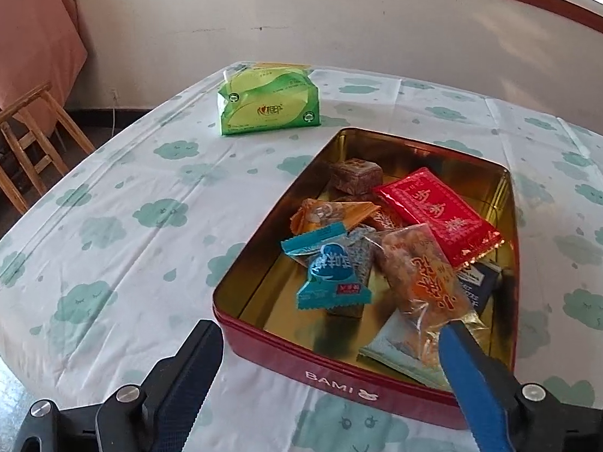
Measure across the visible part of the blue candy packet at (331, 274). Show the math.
Actual size ≈ 3.7 cm
Opposite edges: (328, 242), (335, 306)
Apparent size = sqrt((335 - 328)^2 + (306 - 242)^2) = 64 px
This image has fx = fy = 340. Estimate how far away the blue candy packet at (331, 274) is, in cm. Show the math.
Depth = focal length * actual size / apparent size = 340 * 3.7 / 64 = 19.7 cm
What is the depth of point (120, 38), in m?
1.401
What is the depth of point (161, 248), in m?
0.277
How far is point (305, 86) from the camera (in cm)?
40.5
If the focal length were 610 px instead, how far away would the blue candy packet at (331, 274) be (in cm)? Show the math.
Depth = focal length * actual size / apparent size = 610 * 3.7 / 64 = 35.3 cm
